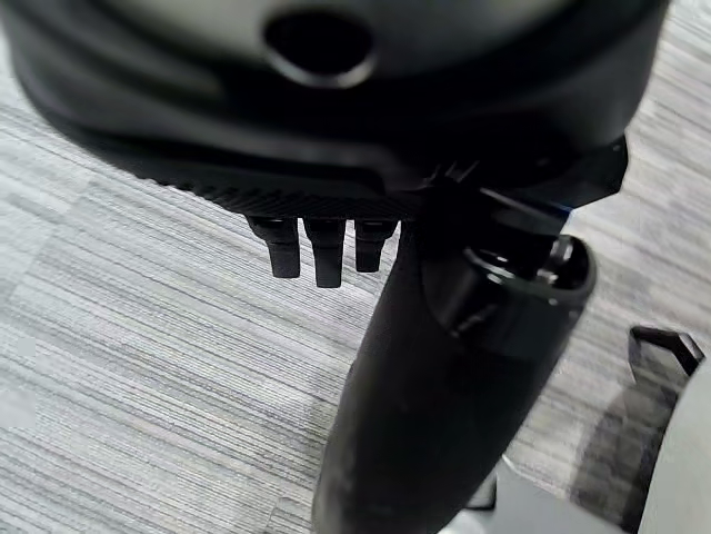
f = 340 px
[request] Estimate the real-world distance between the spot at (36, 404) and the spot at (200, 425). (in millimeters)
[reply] 246 mm
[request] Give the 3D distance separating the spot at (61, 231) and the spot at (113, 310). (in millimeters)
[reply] 160 mm
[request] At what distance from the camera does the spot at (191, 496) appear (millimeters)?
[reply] 497 mm
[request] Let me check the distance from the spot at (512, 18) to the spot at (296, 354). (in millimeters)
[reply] 537 mm
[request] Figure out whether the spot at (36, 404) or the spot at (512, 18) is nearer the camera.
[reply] The spot at (512, 18)
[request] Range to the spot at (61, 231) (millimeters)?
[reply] 547 mm
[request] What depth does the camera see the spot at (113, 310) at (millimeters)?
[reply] 533 mm
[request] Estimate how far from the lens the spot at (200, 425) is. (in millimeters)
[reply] 517 mm
